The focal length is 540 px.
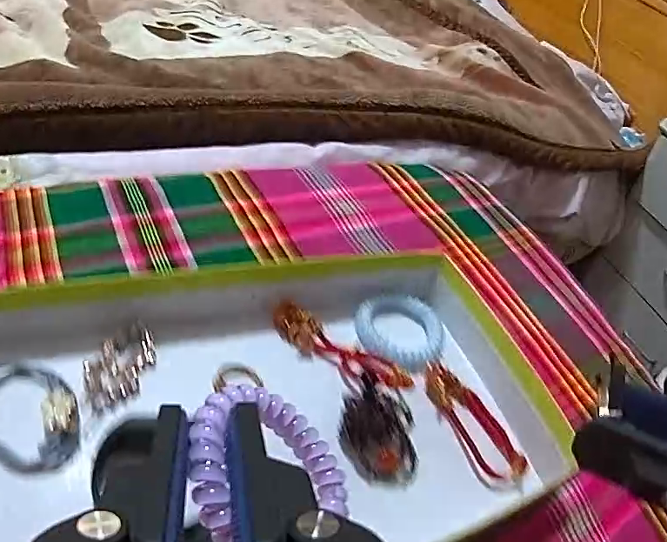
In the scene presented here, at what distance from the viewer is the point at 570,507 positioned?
0.245 m

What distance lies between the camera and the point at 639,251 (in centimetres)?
92.1

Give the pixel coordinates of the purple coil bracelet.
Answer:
(263, 451)

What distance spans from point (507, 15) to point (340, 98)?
1041 millimetres

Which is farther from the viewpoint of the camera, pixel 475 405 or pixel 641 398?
pixel 475 405

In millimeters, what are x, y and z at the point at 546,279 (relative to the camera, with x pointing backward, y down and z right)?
(-395, 6, 168)

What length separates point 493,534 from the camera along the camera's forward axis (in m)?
0.222

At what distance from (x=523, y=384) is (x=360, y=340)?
92mm

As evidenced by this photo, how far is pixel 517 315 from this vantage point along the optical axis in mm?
350

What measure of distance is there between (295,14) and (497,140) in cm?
63.5

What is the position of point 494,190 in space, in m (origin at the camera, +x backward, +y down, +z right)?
(-0.707, -0.108, 0.224)

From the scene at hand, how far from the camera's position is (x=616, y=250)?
962 mm

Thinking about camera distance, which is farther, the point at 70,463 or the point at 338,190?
the point at 338,190

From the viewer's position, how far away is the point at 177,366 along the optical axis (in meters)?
0.238

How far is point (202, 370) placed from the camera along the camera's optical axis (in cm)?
24.1

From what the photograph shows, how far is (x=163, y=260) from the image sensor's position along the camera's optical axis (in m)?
0.292

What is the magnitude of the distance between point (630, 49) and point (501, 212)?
1.079m
